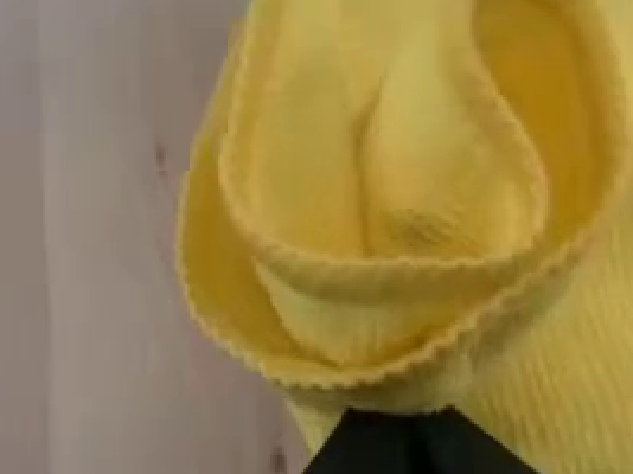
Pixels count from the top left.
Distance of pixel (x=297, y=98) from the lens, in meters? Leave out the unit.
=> 0.110
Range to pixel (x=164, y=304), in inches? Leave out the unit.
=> 6.1
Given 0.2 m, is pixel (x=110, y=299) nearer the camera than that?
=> Yes
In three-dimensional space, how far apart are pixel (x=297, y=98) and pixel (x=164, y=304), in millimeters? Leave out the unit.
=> 62
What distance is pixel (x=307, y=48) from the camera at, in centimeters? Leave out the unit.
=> 11.5
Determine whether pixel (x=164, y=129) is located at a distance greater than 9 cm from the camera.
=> Yes
